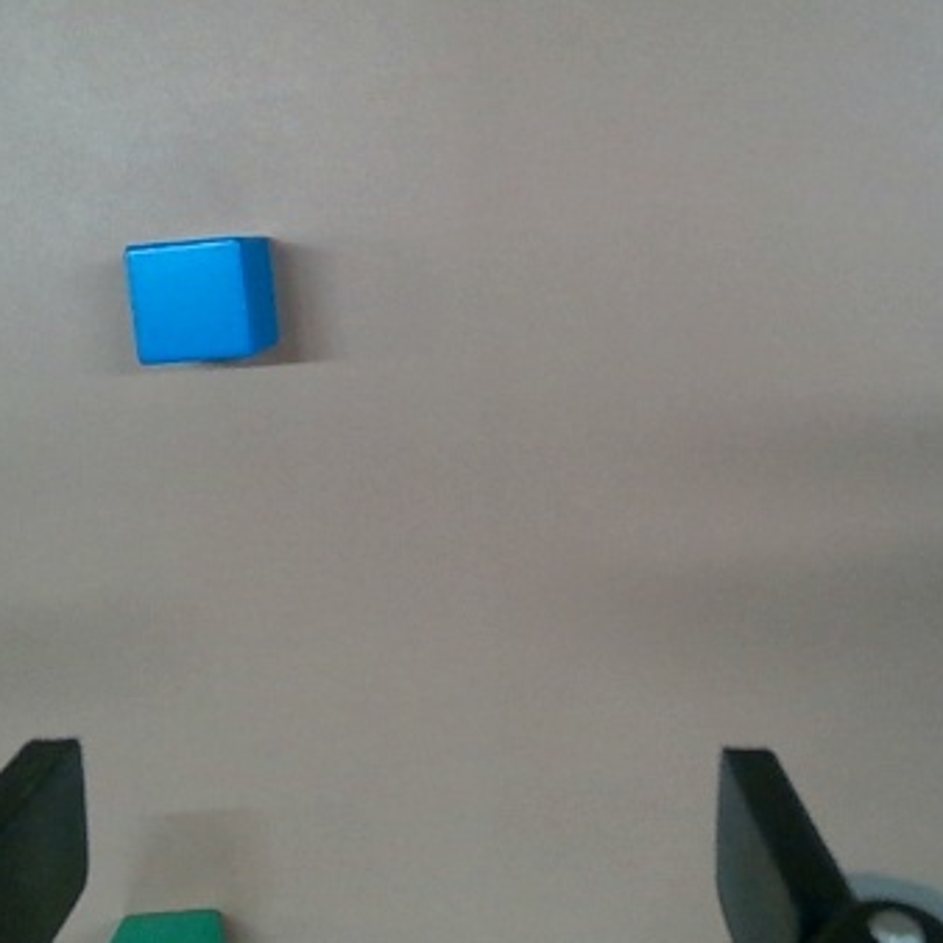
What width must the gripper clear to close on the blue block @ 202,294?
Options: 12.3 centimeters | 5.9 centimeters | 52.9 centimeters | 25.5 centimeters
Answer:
5.9 centimeters
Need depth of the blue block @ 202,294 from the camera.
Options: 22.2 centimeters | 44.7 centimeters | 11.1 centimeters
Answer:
44.7 centimeters
